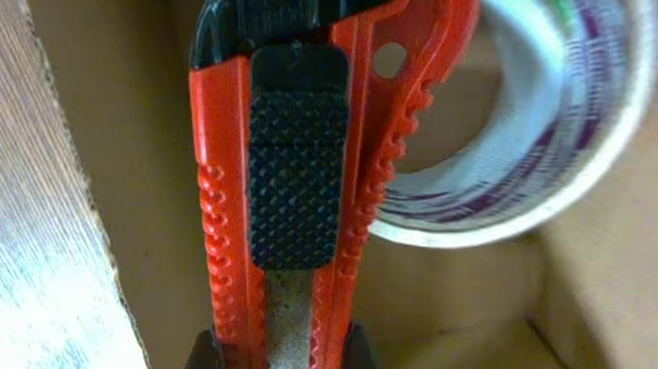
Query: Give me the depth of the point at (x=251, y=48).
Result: That's 6.1 cm.
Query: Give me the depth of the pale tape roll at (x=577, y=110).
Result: That's 13.6 cm.
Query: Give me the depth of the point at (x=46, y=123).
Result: That's 18.8 cm.
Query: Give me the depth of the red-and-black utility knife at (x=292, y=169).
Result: That's 6.5 cm.
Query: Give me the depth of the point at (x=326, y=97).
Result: That's 6.3 cm.
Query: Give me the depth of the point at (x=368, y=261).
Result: That's 21.4 cm.
